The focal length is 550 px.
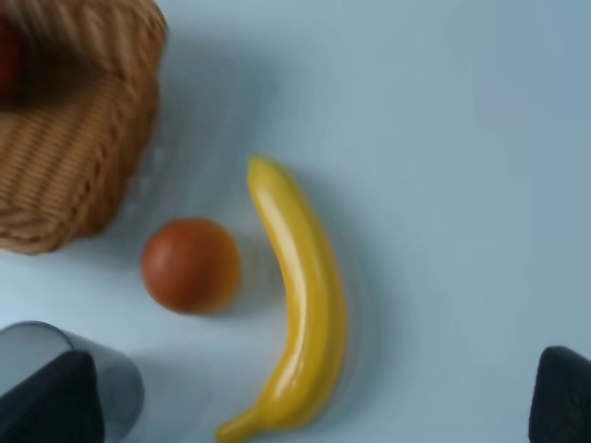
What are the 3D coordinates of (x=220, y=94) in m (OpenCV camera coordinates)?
(-0.058, -0.104, 0.445)

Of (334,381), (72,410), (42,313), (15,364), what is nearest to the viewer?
(72,410)

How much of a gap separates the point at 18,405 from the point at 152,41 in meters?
0.332

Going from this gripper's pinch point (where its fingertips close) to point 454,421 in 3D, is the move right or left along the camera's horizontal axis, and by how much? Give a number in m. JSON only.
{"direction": "right", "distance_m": 0.094}

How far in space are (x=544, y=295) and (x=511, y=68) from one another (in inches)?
6.61

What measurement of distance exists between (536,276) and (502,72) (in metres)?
0.153

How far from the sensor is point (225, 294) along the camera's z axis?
0.369m

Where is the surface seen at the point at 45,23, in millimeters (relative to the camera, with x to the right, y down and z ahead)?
(-189, -154, 429)

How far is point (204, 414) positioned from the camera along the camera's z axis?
367mm

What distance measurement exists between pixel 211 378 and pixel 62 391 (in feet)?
0.920

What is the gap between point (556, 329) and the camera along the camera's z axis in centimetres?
35.0

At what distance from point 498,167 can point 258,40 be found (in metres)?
0.214

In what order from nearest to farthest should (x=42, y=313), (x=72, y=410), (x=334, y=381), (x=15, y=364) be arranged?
1. (x=72, y=410)
2. (x=15, y=364)
3. (x=334, y=381)
4. (x=42, y=313)

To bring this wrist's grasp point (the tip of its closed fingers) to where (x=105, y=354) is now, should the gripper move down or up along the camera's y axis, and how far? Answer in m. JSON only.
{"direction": "down", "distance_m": 0.046}

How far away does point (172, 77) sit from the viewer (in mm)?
458

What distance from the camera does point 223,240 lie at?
0.364 meters

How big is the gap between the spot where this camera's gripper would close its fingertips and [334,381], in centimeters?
23.7

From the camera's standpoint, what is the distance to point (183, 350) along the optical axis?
1.258 ft

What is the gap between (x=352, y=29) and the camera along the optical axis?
444mm

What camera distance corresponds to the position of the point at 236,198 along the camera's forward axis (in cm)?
41.4

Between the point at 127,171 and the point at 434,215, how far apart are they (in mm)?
223

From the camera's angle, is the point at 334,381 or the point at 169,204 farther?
the point at 169,204

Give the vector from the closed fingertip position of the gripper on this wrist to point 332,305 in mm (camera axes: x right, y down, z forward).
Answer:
(20, 19, 222)

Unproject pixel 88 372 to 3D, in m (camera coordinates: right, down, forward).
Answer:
(-0.042, 0.030, 0.115)

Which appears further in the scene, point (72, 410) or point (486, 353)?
point (486, 353)

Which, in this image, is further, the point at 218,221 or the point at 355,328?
the point at 218,221

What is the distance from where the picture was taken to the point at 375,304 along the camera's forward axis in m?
0.373
